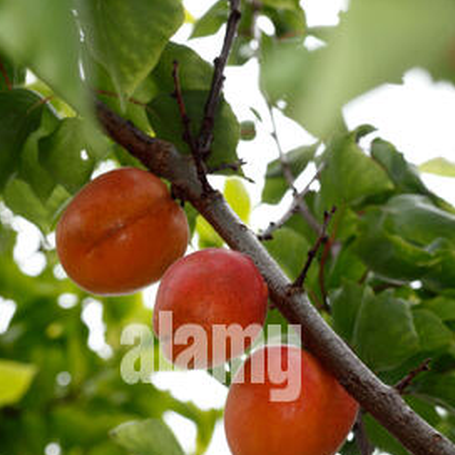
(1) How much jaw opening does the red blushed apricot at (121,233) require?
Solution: 1.8 in
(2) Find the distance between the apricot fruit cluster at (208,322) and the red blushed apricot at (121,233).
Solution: 2.3 in
